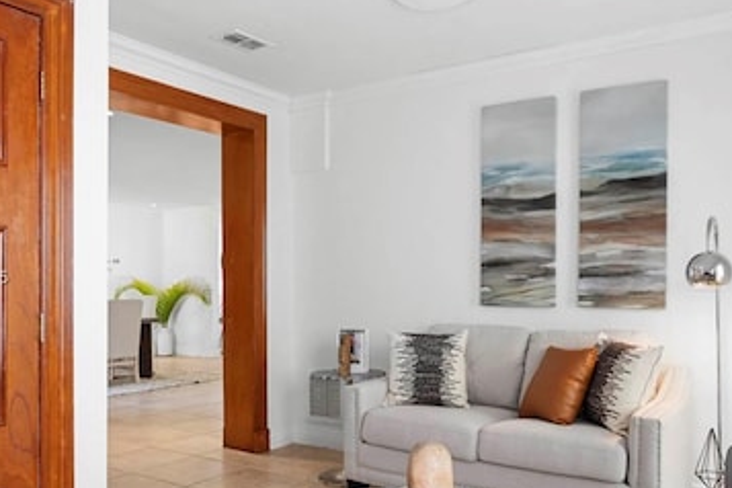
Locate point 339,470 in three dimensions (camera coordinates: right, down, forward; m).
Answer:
(-0.16, 1.45, 4.30)

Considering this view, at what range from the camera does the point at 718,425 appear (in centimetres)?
336

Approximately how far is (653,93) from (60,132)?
2946 mm

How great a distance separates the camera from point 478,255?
14.1 feet

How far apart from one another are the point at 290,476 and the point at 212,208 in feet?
27.7

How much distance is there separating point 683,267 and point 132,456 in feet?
12.5

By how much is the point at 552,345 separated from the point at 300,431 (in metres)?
2.22

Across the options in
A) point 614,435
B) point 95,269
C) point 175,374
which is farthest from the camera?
point 175,374

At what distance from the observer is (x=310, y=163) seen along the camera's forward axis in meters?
5.11

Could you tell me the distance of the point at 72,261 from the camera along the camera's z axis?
2.43 meters

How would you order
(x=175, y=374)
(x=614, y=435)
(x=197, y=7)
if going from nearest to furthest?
1. (x=614, y=435)
2. (x=197, y=7)
3. (x=175, y=374)

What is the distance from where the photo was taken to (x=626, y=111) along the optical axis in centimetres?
379

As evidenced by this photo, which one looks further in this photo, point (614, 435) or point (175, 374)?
point (175, 374)

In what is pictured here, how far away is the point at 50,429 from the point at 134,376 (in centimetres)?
661

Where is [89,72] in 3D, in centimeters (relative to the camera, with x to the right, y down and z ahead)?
(-98, -60, 253)

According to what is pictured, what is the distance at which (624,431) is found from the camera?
300cm

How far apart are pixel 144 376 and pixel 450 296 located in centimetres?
575

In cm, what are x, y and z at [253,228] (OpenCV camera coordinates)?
(-79, -10, 491)

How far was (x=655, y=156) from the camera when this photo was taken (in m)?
3.69

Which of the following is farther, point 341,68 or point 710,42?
point 341,68

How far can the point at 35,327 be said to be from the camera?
2328 mm

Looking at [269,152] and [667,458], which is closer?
[667,458]

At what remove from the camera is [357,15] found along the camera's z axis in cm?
357
